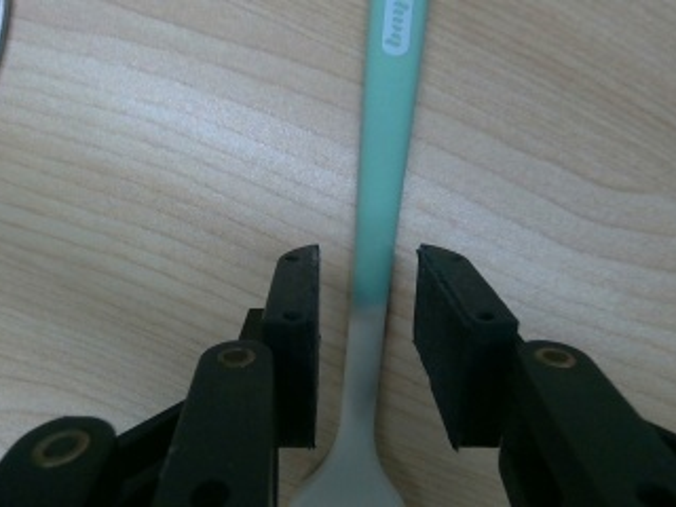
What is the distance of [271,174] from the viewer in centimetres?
12.4

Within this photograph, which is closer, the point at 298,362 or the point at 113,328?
the point at 298,362

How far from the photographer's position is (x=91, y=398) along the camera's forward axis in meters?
0.123

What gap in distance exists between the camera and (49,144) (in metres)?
0.124

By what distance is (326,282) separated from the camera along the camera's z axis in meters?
0.115

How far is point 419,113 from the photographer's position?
0.407ft

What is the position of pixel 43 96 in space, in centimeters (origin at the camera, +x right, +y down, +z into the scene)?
(-8.1, -4.3, 12.4)

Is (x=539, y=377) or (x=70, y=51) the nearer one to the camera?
(x=539, y=377)

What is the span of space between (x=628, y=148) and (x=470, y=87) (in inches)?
1.80

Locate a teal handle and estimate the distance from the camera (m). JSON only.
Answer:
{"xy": [389, 159], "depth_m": 0.108}

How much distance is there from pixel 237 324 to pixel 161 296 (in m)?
0.022

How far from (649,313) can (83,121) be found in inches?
6.39

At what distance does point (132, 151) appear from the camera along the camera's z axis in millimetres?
124

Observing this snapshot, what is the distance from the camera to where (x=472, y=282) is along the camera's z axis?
0.084m

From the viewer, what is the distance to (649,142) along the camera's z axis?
0.124 metres

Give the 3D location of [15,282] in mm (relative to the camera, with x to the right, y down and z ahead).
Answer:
(-88, 8, 123)

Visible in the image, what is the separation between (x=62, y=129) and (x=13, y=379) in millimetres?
70
